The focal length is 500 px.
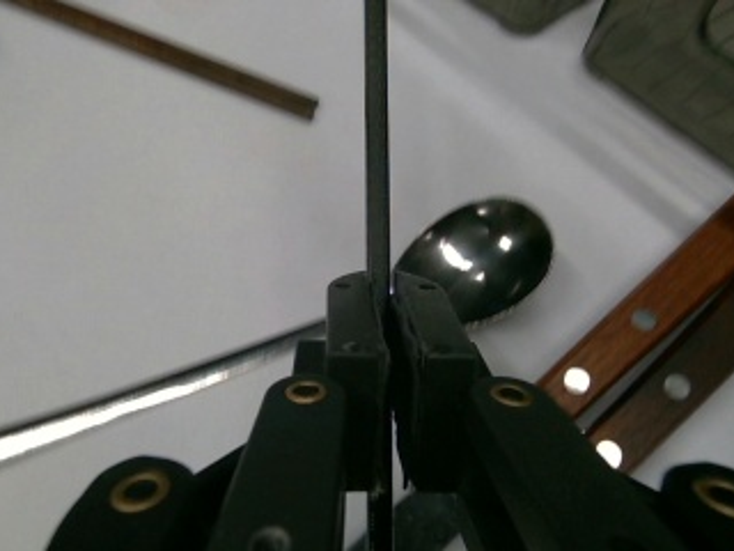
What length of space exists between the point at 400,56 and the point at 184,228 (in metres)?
0.112

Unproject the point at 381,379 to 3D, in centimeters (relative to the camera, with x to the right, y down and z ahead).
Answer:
(0.2, 1.5, 7.4)

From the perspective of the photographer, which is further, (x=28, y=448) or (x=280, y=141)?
(x=280, y=141)

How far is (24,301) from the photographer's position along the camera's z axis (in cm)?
16.0

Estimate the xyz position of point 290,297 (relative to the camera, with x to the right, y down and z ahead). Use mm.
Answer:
(-25, 7, 158)

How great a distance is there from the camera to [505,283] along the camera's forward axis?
0.468ft

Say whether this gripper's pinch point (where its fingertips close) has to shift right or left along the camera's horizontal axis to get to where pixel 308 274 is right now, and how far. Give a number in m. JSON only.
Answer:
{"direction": "left", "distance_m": 0.019}

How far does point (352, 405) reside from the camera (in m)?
0.074

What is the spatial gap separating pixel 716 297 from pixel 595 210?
4.3 cm

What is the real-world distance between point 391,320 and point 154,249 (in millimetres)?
108

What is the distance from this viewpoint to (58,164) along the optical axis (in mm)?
188

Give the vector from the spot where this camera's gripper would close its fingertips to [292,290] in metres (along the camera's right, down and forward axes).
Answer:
(-0.024, -0.002, 0.047)

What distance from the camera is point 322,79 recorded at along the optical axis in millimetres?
202

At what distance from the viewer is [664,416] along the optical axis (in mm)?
131

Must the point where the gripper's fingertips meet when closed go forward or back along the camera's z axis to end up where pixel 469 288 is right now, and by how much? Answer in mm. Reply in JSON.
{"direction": "forward", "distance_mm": 33}

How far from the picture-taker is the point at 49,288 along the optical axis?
0.533 ft

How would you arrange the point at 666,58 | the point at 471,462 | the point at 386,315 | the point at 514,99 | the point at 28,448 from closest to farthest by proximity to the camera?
the point at 471,462, the point at 386,315, the point at 28,448, the point at 666,58, the point at 514,99

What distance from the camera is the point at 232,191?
0.585 ft

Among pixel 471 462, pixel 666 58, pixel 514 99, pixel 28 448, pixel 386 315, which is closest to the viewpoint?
pixel 471 462

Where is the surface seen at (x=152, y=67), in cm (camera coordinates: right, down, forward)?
(-9.4, -9.1, 21.0)

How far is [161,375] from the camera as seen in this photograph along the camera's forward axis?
147 millimetres

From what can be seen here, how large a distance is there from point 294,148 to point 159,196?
5.3cm

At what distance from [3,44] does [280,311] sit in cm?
20.2

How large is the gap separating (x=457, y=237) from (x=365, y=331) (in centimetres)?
7.5

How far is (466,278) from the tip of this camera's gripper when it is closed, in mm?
43

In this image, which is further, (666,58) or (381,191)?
(666,58)
